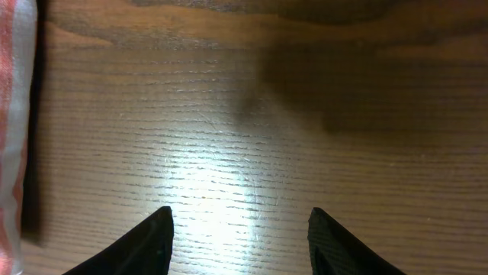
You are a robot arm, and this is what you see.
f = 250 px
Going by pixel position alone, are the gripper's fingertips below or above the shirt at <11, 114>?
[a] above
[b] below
b
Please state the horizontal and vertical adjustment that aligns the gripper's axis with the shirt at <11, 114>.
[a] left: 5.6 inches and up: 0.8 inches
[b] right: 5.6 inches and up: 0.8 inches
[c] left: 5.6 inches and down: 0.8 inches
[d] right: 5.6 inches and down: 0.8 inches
a
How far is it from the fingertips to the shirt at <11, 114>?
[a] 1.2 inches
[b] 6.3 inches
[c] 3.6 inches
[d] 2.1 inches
b
